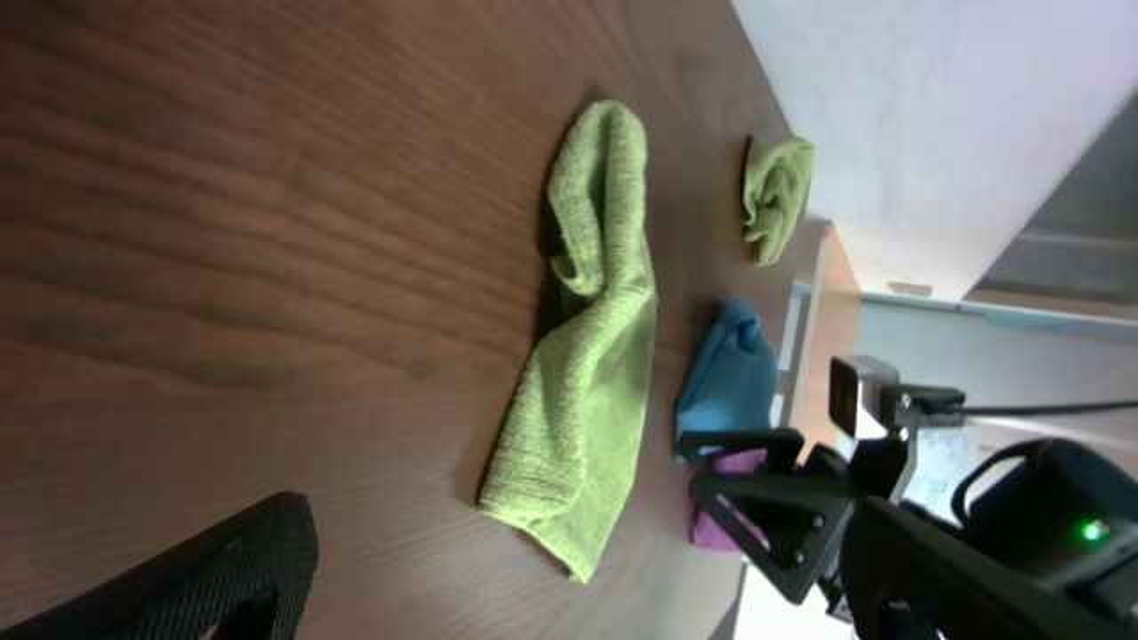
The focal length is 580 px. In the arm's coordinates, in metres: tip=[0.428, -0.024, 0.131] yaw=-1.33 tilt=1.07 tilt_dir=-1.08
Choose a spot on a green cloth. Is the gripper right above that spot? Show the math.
Green cloth: pixel (562, 464)
Where the gripper would land: (137, 377)
Gap right in the picture ≈ 0.197 m
Gap up in the picture ≈ -0.109 m
Picture right, in the arm's axes = (cos(yaw), sin(yaw)) = (cos(-1.33), sin(-1.33)) = (0.238, -0.971)
Picture up, in the arm's axes = (-sin(yaw), cos(yaw)) = (0.971, 0.238)
Move = gap right · picture right + gap up · picture up = 0.197 · (0.238, -0.971) + (-0.109) · (0.971, 0.238) = (-0.059, -0.217) m
New position = tip + move = (0.428, -0.024) + (-0.059, -0.217) = (0.369, -0.241) m
Length of the move = √((-0.059)² + (-0.217)²) = 0.225 m
Lined up (within 0.02 m)? 0.225 ≥ 0.02, so no
